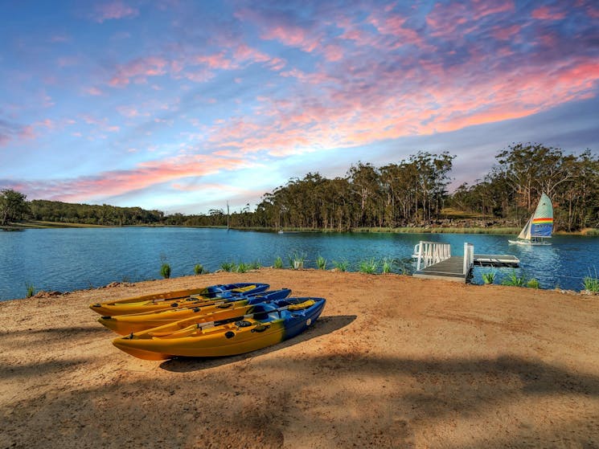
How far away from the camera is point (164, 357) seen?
4.38 meters

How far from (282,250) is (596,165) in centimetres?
6150

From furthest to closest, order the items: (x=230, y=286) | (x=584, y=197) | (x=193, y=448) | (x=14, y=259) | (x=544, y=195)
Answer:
(x=584, y=197), (x=544, y=195), (x=14, y=259), (x=230, y=286), (x=193, y=448)

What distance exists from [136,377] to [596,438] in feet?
19.0

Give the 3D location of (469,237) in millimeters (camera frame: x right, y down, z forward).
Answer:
(28334, 2149, 48688)

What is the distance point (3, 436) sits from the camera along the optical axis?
10.6ft

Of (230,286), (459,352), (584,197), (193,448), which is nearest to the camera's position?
(193,448)

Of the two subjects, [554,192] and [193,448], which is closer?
[193,448]

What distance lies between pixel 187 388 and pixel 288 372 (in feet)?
4.77

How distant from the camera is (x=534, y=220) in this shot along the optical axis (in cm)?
3409

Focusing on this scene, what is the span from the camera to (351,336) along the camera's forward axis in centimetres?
585

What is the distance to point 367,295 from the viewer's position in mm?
9203

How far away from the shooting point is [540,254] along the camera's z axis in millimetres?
26062

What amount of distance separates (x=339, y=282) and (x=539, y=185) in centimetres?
7439

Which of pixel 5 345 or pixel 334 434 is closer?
pixel 334 434

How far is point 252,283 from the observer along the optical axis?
838 cm

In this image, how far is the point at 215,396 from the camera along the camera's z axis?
154 inches

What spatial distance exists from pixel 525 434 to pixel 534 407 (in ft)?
2.11

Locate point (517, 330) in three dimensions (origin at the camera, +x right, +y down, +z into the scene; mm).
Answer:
(4534, 2209, 6066)

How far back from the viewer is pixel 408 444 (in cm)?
302

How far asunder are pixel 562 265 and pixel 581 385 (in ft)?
70.9

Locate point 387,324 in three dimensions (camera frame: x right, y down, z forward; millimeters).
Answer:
(1973, 2244, 6562)

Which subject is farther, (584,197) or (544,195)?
(584,197)
